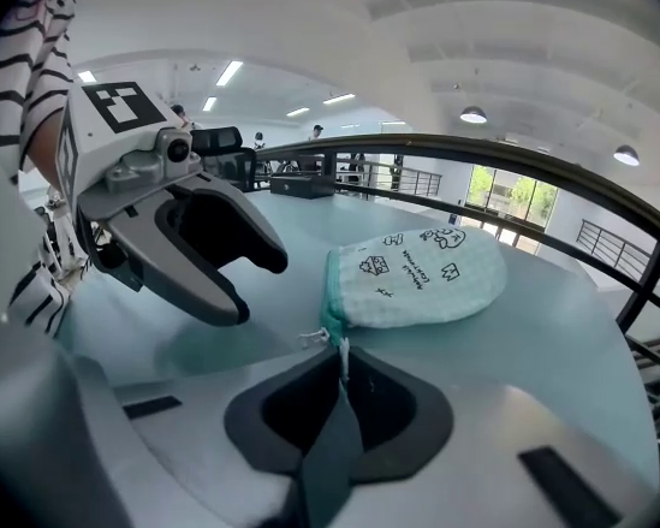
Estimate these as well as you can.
Input: I'm checking: the surface at (476,155) further than 23 cm from the camera?
Output: yes
Input: Which one's nearer, the surface at (242,273) or the surface at (186,256)? Answer in a sentence.
Output: The surface at (186,256) is the nearer one.
Input: I need to know which is nearer the camera, the surface at (428,243) or the surface at (483,190). Answer in a sentence.
Output: It looks like the surface at (428,243) is nearer.
Input: Can you estimate how far the surface at (242,273) is from the surface at (483,190)? Use centimeters. Answer in a sentence.
Output: The distance is about 692.2 cm.
Input: Depth estimate for the surface at (179,282), please. Use centimeters. Answer in a sentence.
Output: The camera is 8.1 cm from the surface at (179,282).
Input: Please compute the straight-line distance between the surface at (284,265) and the surface at (428,243). Use centimeters. Tell me briefly.
Output: 14.9 cm or so.
Input: Estimate how far from the lens the surface at (284,265) is. Use centimeters. Answer in a sentence.
Output: Its depth is about 15.4 cm.
Input: Using depth, how far is the surface at (179,282) from the surface at (186,256)? Use centimeters. Tell me briefly.
Output: About 1.6 cm apart.
